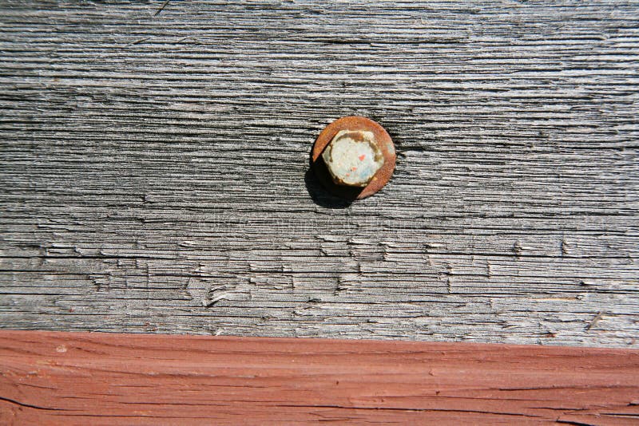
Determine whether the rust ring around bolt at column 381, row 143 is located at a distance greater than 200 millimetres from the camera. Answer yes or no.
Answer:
No
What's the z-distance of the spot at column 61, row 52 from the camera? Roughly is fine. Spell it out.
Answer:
One hundred sixty-three millimetres
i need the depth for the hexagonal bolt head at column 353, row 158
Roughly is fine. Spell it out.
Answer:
One hundred fifty-six millimetres
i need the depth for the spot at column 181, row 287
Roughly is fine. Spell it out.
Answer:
One hundred sixty-four millimetres
